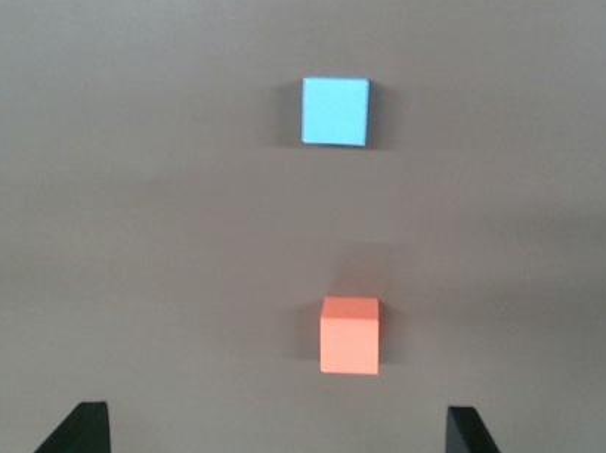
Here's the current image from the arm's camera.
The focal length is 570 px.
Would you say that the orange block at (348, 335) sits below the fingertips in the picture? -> no
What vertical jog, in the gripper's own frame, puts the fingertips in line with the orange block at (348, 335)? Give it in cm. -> down by 12.3 centimetres
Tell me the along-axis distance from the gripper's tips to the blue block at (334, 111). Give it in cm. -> 39.2 centimetres
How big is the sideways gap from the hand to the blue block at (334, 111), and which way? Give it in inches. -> right by 1.1 inches
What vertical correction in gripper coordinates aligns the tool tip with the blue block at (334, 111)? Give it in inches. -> up by 4.3 inches
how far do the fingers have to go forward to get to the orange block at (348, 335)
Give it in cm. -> 42.7 centimetres
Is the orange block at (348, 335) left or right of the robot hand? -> right
